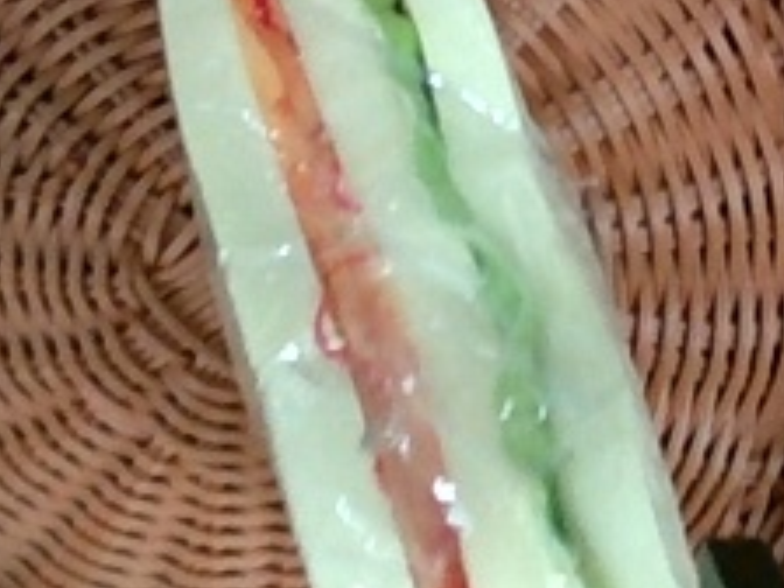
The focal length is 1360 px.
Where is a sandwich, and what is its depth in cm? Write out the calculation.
Position in the image: (432, 358)
Edges: (261, 419), (615, 319)
Apparent size = sqrt((615 - 261)^2 + (419 - 319)^2) = 368 px
Physical size ≈ 4.9 cm
Distance = focal length * physical size / apparent size = 1360 * 4.9 / 368 = 18.1 cm
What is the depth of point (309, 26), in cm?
19.7
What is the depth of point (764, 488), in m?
0.268
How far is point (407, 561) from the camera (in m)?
0.172
